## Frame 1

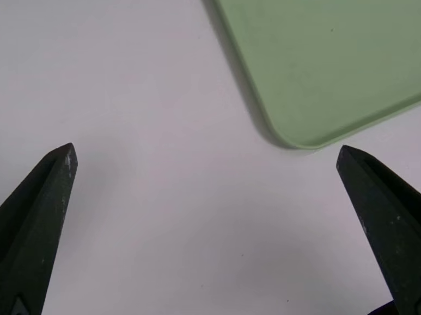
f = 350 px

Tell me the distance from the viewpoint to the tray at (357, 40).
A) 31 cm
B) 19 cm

A)

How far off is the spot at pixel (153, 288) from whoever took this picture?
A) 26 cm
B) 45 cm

A)

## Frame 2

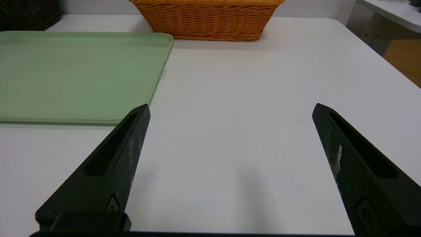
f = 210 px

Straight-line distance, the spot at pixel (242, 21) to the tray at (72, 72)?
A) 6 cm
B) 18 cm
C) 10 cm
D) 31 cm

D)

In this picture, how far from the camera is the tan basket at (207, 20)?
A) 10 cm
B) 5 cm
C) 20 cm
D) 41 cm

D)

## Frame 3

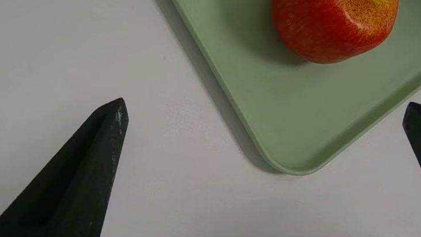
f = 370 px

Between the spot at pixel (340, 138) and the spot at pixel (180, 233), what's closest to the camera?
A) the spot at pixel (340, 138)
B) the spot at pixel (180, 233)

B)

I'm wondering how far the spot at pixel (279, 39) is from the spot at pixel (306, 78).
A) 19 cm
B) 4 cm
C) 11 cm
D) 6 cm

B)

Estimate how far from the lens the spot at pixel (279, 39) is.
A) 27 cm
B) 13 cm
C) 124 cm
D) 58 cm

A)

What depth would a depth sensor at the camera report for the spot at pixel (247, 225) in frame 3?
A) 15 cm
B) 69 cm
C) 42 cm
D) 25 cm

D)

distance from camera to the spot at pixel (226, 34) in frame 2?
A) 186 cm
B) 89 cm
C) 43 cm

C)

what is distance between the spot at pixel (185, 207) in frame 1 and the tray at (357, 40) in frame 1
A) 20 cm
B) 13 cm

A)

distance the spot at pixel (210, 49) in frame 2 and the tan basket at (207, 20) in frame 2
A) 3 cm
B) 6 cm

B)

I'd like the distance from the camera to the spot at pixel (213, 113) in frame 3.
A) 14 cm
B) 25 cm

B)

